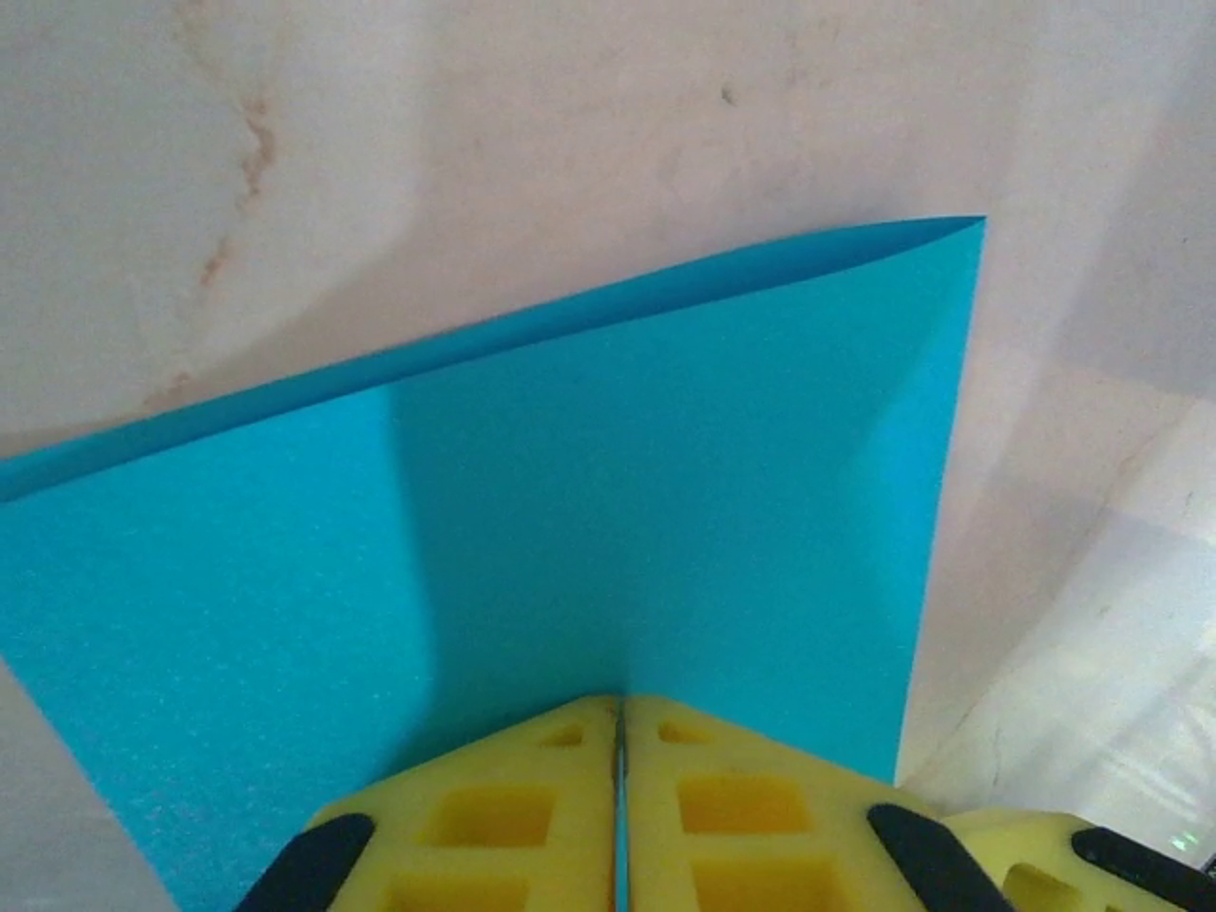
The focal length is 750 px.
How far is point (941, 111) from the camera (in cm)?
8.9
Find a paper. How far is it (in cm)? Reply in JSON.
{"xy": [660, 483], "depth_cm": 8.4}
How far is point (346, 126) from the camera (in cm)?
5.6
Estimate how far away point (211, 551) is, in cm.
6.1
